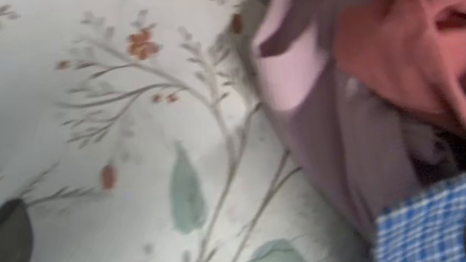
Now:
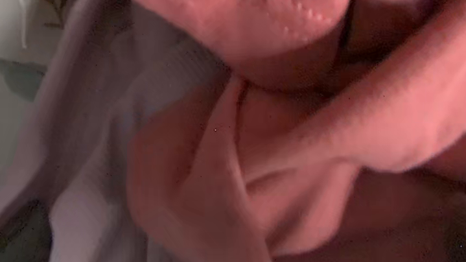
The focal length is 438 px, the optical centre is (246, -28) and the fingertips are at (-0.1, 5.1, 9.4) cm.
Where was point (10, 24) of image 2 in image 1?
out of view
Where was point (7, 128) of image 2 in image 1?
[251, 13]
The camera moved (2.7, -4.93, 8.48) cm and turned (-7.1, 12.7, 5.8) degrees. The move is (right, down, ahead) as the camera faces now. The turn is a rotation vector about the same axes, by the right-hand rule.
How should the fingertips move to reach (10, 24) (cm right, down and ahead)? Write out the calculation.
Match in image 1: out of view, so can't triangulate
Depth by eye ≈ 14.4 cm
Right of the camera = (x - centre x) * depth / focal length = (10 - 246) * 14.4 / 438 = -7.8 cm
Down from the camera = (y - centre y) * depth / focal length = (24 - (-28)) * 14.4 / 438 = 1.7 cm
Offset = (right, down, depth) - fingertips = (-7.8, 1.7, 14.4) - (-0.1, 5.1, 9.4) = (-7.7, -3.4, 5.0) cm
Between the fingers? no
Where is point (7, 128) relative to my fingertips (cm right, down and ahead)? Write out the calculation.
Match in image 1: (251, 13)
Lens distortion: small
Corrected for the turn = (251, 13) rotated by (7.1, -12.7, -5.8) degrees = (154, -37)
Parallax in y = -37 - 128 = -165 px
Pixels from centre = -37 - (-28) = -9 px
Depth = (focal length * move down - pixels from centre * move ahead) / parallax = (438 * (-4.93) - (-9) * 8.48) / (-165) = (-2159.34 - (-76.32)) / (-165) = -2083.02 / (-165) = 12.6 cm
Right of the camera ≈ -6.9 cm
Down from the camera ≈ 4.2 cm
Offset = (right, down, depth) - fingertips = (-6.9, 4.2, 12.6) - (-0.1, 5.1, 9.4) = (-6.8, -0.9, 3.2) cm
Between the fingers? no
